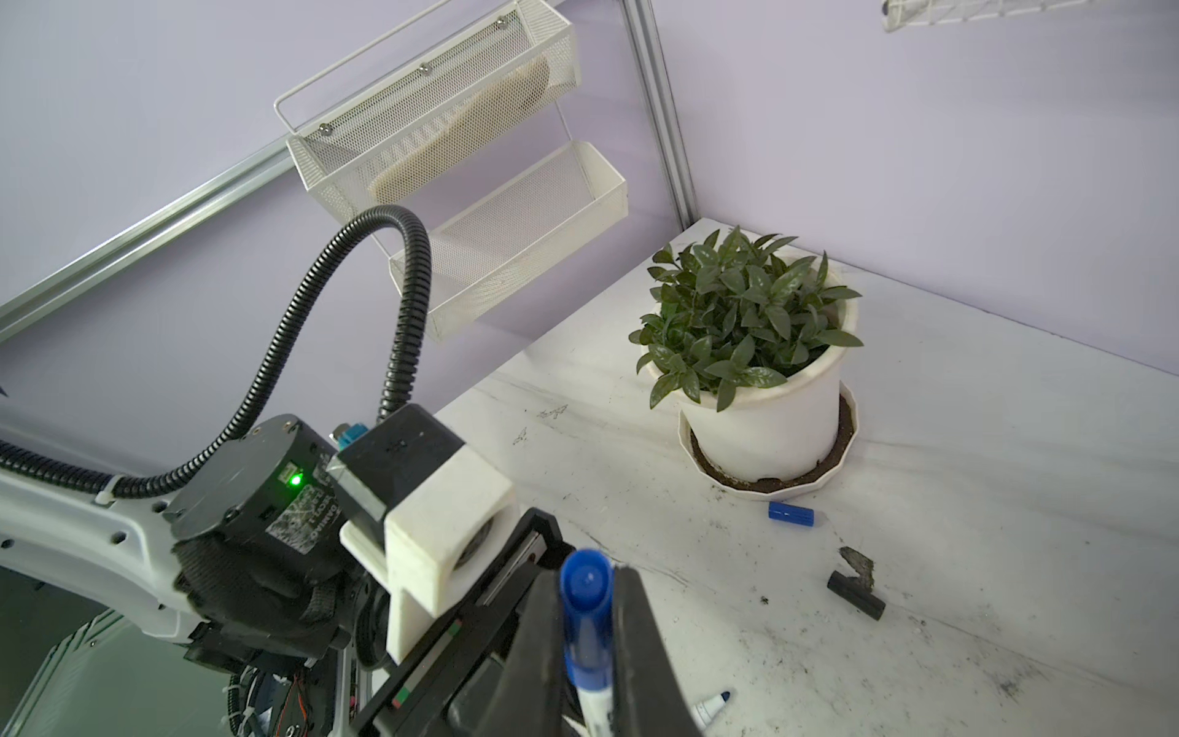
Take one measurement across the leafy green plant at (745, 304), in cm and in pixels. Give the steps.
True size ~ 13.9 cm
Opposite edges: (647, 348), (828, 268)
Size in the image = sqrt((828 - 647)**2 + (348 - 268)**2) = 198 px
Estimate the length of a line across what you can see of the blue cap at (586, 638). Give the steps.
True size ~ 3.1 cm
Opposite edges: (586, 549), (586, 689)
Size in the image = 689 - 549 = 140 px
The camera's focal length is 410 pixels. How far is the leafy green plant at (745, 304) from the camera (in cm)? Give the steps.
Distance = focal length * true size / size in the image = 410 * 13.9 / 198 = 28.8 cm
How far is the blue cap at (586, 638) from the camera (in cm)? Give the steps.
Distance = focal length * true size / size in the image = 410 * 3.1 / 140 = 9.1 cm
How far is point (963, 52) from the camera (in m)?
0.322
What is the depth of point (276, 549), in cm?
17.1
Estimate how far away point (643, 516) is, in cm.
41.8
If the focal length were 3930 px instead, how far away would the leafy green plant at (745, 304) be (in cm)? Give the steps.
Distance = focal length * true size / size in the image = 3930 * 13.9 / 198 = 275.9 cm
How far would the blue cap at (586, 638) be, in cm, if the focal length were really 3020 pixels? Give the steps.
Distance = focal length * true size / size in the image = 3020 * 3.1 / 140 = 66.9 cm
